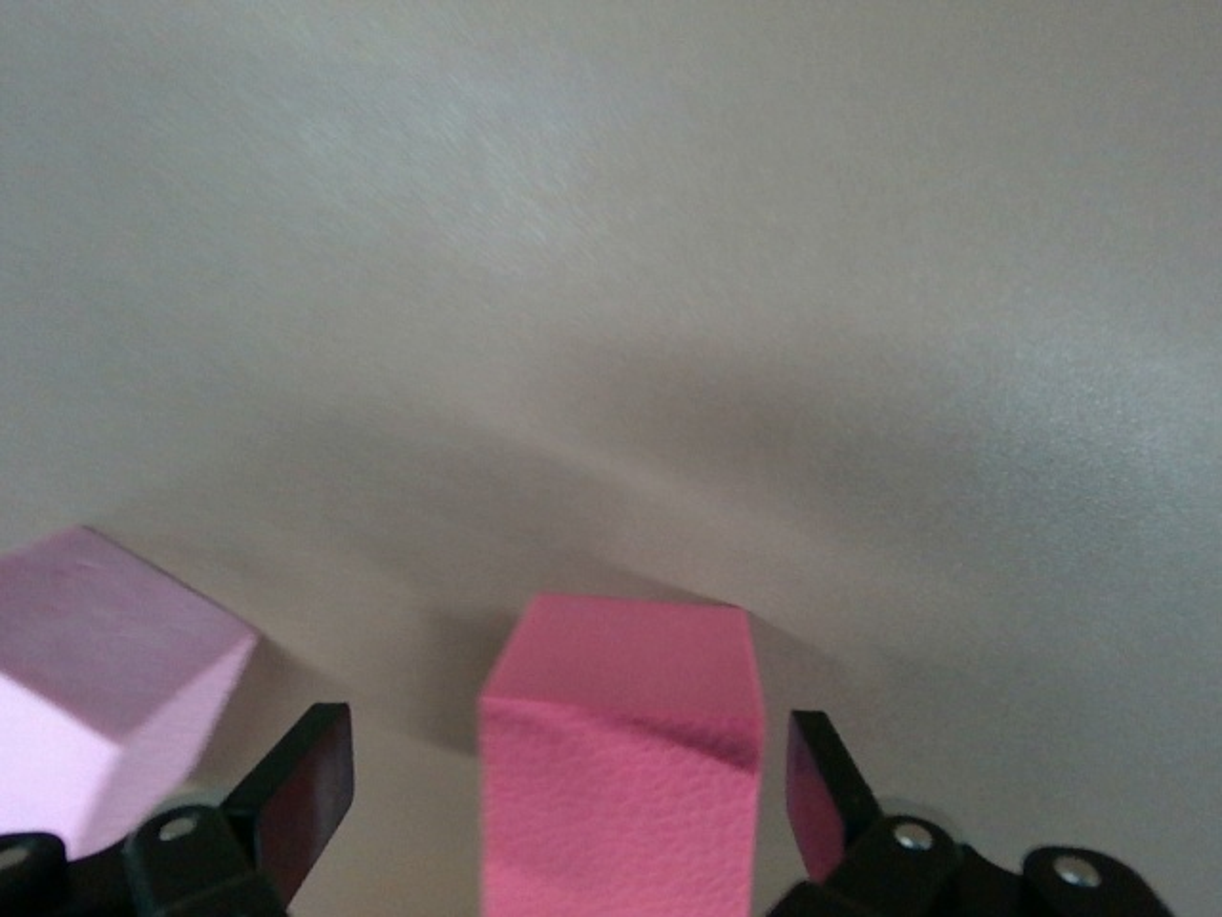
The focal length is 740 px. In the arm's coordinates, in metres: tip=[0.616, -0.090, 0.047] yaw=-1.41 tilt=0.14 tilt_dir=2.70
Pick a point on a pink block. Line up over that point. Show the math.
Pink block: pixel (621, 707)
Where the gripper would land: (570, 746)
Offset right in the picture ≈ 0.012 m
Offset up in the picture ≈ 0.016 m
Picture right, in the arm's axes = (cos(yaw), sin(yaw)) = (cos(-1.41), sin(-1.41)) = (0.160, -0.987)
Picture up, in the arm's axes = (-sin(yaw), cos(yaw)) = (0.987, 0.160)
Move = offset right × picture right + offset up × picture up = 0.012 × (0.160, -0.987) + 0.016 × (0.987, 0.160) = (0.018, -0.009) m
Goal = tip + move = (0.616, -0.090) + (0.018, -0.009) = (0.634, -0.099) m
Distance to move = √(0.018² + (-0.009)²) = 0.02012 m
Lined up already (within 0.02 m)? 0.02012 ≥ 0.02, so no
